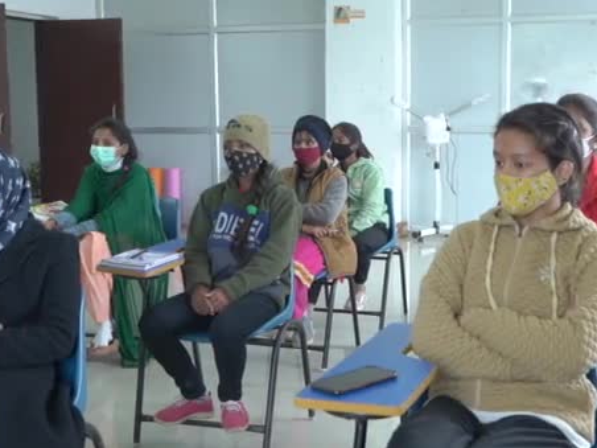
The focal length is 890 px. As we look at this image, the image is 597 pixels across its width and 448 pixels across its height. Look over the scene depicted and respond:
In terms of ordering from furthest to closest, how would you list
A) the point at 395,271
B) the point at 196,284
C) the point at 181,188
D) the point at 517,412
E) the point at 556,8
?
1. the point at 181,188
2. the point at 556,8
3. the point at 395,271
4. the point at 196,284
5. the point at 517,412

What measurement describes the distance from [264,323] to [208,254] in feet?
1.19

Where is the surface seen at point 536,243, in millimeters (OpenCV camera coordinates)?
(552, 46, 2052)

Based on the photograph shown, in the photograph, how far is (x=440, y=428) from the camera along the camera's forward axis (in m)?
1.86

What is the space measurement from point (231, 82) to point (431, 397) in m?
6.82

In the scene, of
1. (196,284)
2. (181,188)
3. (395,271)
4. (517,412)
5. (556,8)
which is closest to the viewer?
(517,412)

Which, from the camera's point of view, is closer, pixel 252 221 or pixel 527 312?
pixel 527 312

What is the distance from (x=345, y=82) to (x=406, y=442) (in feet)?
20.6

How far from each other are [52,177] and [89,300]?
14.7 ft

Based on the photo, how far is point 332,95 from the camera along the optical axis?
7.91 meters

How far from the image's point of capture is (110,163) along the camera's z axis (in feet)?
13.4

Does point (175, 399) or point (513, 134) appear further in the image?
point (175, 399)

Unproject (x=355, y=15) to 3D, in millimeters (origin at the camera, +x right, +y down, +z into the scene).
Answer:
(501, -1818, 7768)

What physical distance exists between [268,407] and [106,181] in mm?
1618

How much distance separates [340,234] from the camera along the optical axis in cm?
405

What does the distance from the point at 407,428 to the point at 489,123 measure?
632 centimetres

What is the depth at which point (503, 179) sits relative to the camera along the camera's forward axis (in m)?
2.07

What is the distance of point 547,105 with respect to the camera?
2.11 metres

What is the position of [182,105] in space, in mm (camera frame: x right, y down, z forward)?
(-1137, -1170, 8825)

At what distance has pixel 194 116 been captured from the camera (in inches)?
347

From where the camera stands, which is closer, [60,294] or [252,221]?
[60,294]

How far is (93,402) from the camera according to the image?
12.1ft

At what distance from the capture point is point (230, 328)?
2953mm
